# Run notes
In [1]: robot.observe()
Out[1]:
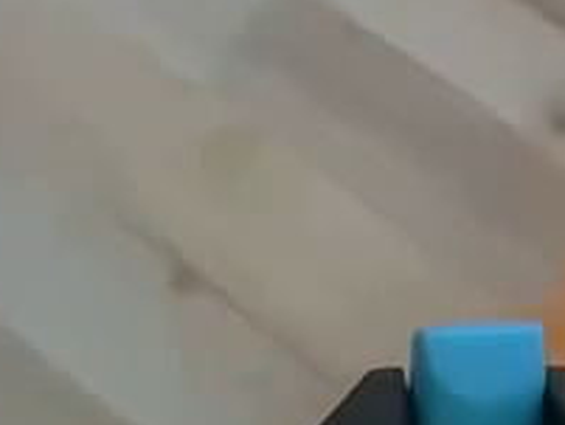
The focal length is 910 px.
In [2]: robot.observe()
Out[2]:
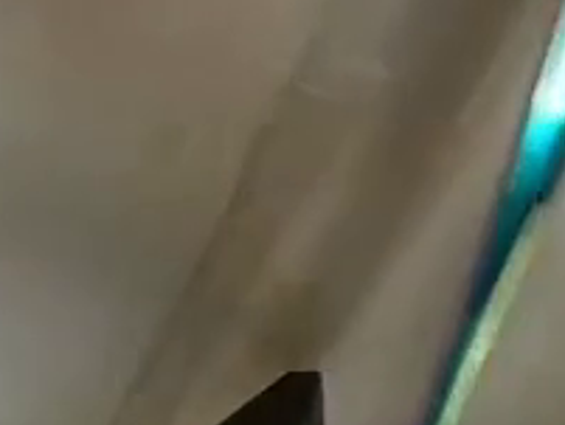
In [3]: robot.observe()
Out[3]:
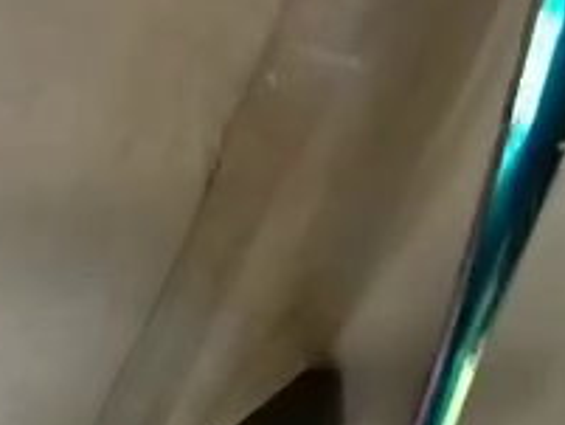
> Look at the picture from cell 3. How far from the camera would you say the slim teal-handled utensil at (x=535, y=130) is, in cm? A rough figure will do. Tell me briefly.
Approximately 9 centimeters.
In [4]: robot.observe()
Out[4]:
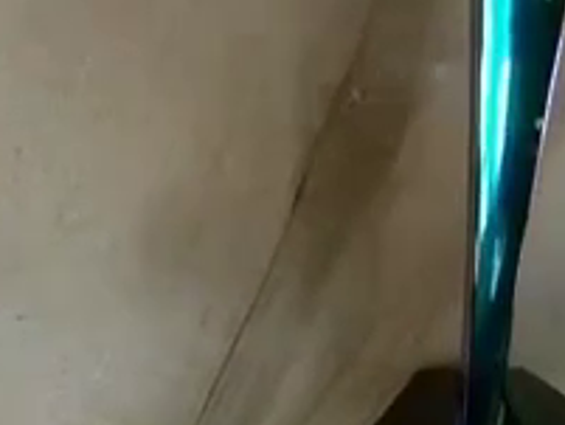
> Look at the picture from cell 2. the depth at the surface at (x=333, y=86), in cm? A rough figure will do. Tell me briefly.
Somewhere near 10 centimeters.
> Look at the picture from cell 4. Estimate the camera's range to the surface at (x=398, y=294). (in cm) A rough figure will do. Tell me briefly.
The surface at (x=398, y=294) sits about 10 centimeters away.
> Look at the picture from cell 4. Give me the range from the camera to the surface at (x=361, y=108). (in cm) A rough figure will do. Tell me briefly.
Estimated at 9 centimeters.
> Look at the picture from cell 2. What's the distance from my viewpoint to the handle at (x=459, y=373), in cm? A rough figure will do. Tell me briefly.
13 centimeters, roughly.
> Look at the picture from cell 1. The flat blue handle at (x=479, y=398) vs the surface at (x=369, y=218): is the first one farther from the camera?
No.
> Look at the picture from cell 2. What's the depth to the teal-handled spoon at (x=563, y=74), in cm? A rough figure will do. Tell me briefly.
The teal-handled spoon at (x=563, y=74) sits about 11 centimeters away.
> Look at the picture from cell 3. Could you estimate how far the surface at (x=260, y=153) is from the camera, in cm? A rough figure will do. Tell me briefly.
It's about 10 centimeters away.
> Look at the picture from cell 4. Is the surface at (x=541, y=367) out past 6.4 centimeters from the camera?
Yes.
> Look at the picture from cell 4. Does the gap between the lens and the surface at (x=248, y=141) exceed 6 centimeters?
Yes.
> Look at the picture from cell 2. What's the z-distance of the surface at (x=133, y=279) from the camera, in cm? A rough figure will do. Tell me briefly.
It's 11 centimeters away.
